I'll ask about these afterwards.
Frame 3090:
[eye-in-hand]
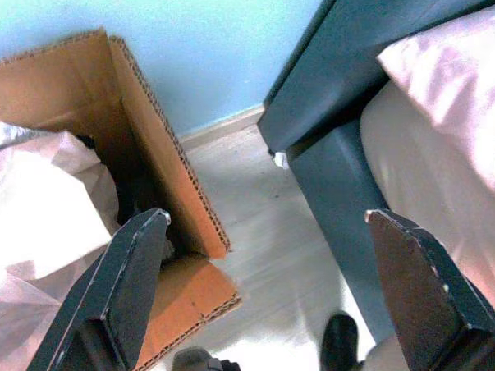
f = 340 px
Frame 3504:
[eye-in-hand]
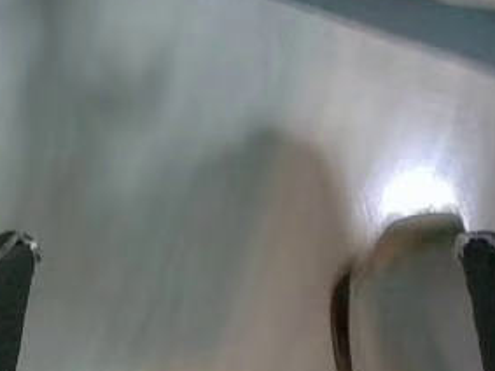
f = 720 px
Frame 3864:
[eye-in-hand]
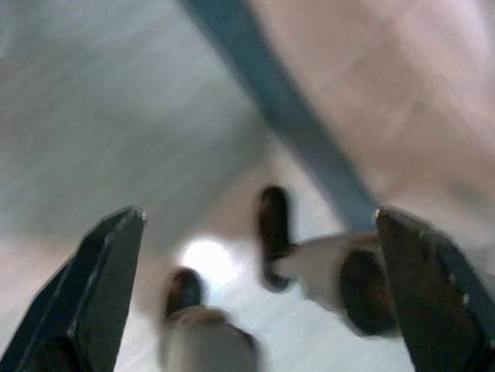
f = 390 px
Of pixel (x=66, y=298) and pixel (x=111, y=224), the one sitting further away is pixel (x=111, y=224).
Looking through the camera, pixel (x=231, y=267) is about 69.5 cm away.
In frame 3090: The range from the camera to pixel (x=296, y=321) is 66.6 cm.
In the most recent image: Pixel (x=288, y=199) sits 71.3 cm from the camera.
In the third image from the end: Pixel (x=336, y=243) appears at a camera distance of 67.2 cm.
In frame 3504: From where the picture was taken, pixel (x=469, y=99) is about 58.0 cm away.
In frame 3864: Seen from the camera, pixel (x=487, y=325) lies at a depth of 6.8 cm.
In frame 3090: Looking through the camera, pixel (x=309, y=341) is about 66.3 cm away.
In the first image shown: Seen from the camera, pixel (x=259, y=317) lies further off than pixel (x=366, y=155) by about 13.8 cm.
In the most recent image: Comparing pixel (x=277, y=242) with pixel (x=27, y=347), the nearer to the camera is pixel (x=27, y=347).
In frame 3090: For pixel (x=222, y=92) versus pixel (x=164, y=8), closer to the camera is pixel (x=164, y=8).
